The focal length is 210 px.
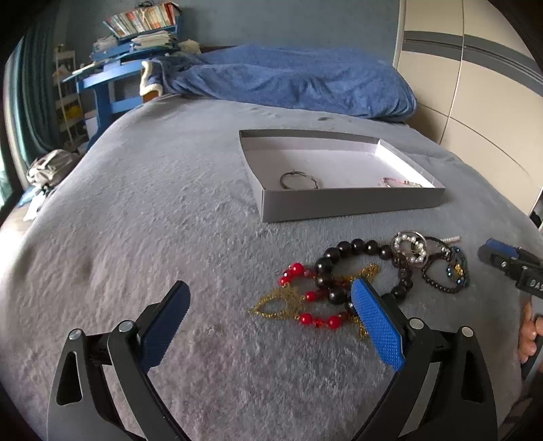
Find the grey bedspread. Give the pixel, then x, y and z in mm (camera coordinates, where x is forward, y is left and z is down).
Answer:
(169,221), at (188, 100, -3)

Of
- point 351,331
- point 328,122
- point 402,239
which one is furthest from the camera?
point 328,122

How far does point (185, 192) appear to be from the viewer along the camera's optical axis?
0.226m

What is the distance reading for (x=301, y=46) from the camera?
1.246 meters

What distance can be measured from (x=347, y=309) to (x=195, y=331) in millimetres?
103

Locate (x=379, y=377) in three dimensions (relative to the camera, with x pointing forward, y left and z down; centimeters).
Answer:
(9.3, -6.9, 9.7)

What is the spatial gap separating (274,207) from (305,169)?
0.433 ft

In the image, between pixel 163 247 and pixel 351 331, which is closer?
pixel 351 331

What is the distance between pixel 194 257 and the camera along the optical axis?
160 millimetres

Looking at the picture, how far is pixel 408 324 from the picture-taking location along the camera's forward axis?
2.50 inches

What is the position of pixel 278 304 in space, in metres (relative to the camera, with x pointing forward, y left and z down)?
(0.136, -0.005, 0.055)

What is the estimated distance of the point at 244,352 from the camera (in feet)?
0.354

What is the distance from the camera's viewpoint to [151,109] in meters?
0.502

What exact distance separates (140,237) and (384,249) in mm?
225

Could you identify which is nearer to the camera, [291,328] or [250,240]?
[291,328]

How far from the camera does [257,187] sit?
19.2 cm

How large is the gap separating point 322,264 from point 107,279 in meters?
0.177

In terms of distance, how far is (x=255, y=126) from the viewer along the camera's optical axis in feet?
1.475
